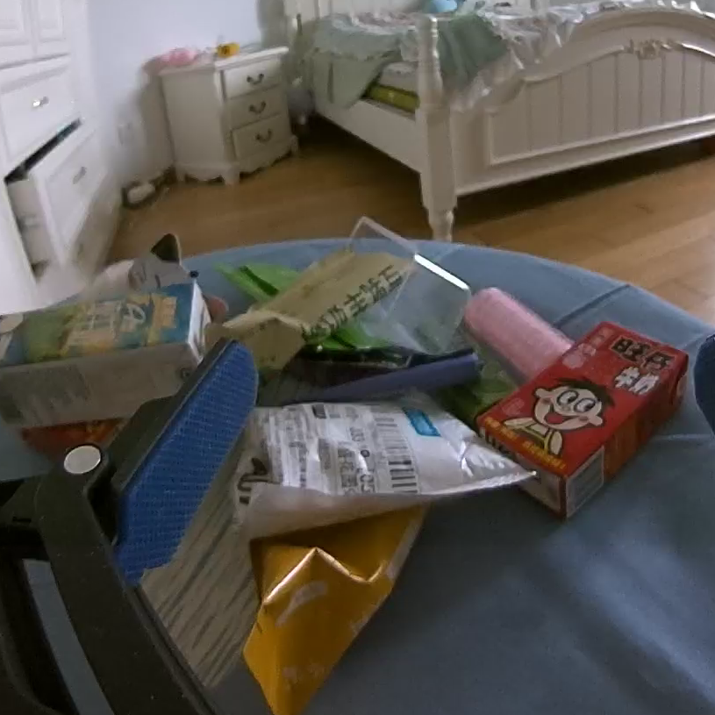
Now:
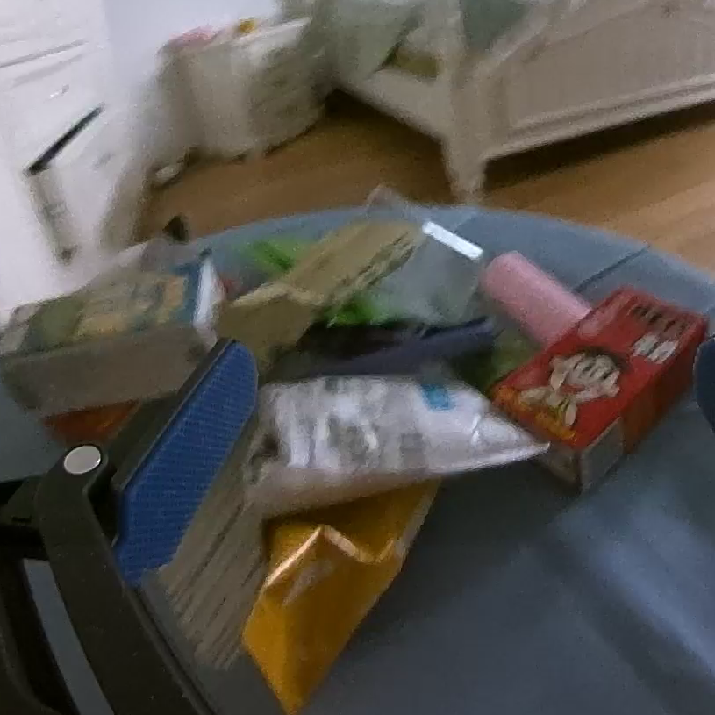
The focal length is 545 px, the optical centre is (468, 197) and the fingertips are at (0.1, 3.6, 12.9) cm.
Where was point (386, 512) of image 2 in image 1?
[376, 536]
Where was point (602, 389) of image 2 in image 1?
[586, 419]
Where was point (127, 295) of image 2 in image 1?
[116, 311]
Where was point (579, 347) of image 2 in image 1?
[563, 379]
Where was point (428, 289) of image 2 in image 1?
[414, 319]
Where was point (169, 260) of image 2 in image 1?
[157, 280]
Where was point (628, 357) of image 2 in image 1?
[611, 389]
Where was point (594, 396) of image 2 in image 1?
[579, 426]
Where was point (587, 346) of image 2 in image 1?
[570, 378]
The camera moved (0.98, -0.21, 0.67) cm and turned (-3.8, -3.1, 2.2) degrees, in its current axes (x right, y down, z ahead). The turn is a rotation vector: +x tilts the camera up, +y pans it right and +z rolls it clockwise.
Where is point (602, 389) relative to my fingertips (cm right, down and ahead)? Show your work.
Same point in image 1: (586, 419)
Lens distortion: too large to triangulate
Depth by eye ≈ 18.7 cm
Right of the camera ≈ 4.9 cm
Down from the camera ≈ 7.1 cm
Offset = (right, down, depth) - fingertips = (4.9, 7.1, 18.7) - (0.1, 3.6, 12.9) = (4.8, 3.5, 5.8) cm
If I closed now, would that point be between the fingertips? no
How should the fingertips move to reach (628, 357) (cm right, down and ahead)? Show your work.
Same point in image 1: (611, 389)
Lens distortion: too large to triangulate
Depth by eye ≈ 20.0 cm
Right of the camera ≈ 6.2 cm
Down from the camera ≈ 6.3 cm
Offset = (right, down, depth) - fingertips = (6.2, 6.3, 20.0) - (0.1, 3.6, 12.9) = (6.1, 2.7, 7.1) cm
If I closed now, would that point be between the fingertips? no
